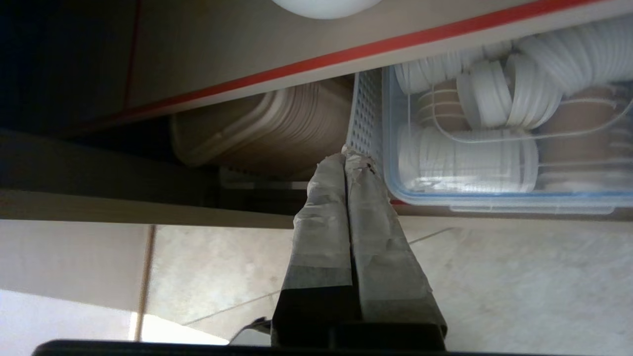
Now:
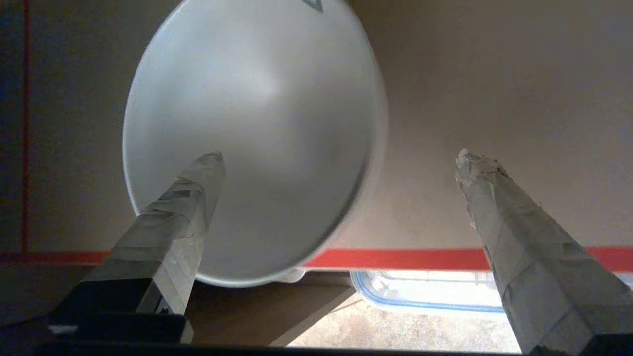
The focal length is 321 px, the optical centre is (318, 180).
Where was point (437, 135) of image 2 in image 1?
out of view
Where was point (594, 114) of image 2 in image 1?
out of view
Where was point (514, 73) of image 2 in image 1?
out of view
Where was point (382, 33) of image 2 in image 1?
out of view
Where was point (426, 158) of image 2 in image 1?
out of view
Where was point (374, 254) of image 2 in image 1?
[413, 40]
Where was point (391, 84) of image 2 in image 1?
out of view
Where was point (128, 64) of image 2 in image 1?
out of view
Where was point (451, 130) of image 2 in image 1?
out of view
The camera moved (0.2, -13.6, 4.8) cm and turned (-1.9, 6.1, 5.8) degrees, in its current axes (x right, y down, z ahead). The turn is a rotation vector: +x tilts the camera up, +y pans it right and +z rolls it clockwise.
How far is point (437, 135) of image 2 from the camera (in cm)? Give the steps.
Same point in image 1: out of view, so can't triangulate
Depth ≈ 14.7 cm
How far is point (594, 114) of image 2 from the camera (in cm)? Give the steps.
Same point in image 1: out of view, so can't triangulate
Depth ≈ 12.1 cm
